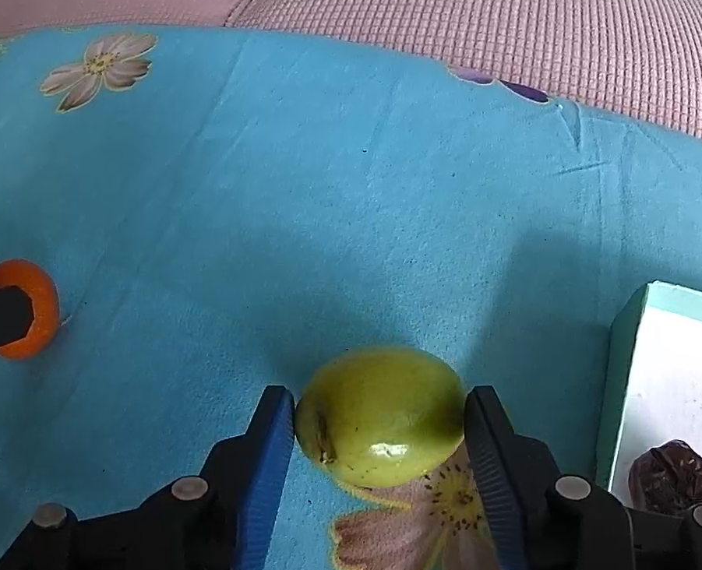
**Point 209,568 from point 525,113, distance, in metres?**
Approx. 0.234 meters

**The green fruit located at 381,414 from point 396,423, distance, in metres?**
Approx. 0.004 meters

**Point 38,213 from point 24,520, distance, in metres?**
Approx. 0.144 meters

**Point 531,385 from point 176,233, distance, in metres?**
Approx. 0.149 meters

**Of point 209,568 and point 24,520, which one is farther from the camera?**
Point 24,520

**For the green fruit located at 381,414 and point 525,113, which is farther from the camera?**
Point 525,113

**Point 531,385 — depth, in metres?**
Approx. 0.152 meters

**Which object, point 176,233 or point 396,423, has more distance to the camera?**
Point 176,233

